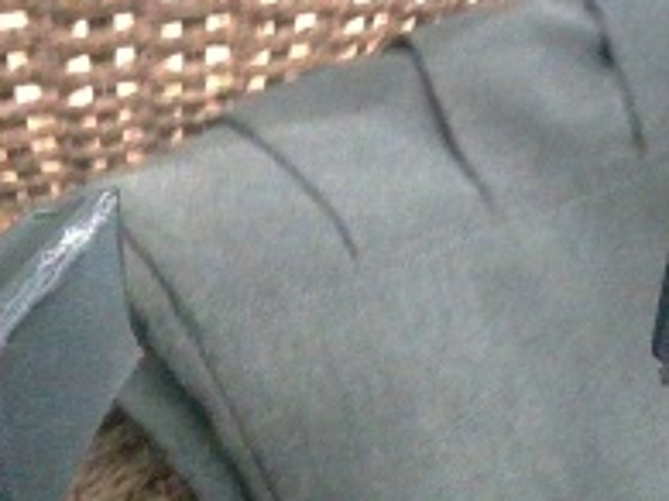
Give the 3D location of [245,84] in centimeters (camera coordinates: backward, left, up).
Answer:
(-22.1, 2.7, 5.0)

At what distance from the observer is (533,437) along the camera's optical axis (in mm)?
172

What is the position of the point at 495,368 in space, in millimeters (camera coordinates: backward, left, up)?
(-176, -38, -27)

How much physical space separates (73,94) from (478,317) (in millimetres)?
120

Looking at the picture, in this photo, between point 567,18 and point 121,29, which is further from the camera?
point 567,18

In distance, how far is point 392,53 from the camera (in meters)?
0.217

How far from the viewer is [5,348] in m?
0.068

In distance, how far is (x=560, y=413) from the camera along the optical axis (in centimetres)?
17.6

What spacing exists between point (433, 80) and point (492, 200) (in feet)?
0.128

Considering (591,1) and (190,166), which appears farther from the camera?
(591,1)

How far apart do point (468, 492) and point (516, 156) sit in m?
0.090

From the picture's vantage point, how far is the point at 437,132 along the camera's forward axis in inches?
8.17

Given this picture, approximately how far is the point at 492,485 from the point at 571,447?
0.075 feet

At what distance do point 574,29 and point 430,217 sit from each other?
0.075 metres

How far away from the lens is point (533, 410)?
0.573 ft

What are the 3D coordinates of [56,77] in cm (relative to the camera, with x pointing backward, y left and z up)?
(-18.6, 7.0, 4.4)

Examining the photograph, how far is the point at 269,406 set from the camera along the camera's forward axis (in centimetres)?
15.1

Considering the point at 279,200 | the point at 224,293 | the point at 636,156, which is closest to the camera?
the point at 224,293

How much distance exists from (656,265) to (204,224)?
0.117 meters

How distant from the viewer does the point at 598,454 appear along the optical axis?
0.174 m

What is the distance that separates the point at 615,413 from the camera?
17.9 centimetres

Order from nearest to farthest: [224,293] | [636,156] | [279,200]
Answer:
[224,293], [279,200], [636,156]

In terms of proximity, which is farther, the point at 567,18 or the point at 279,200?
the point at 567,18
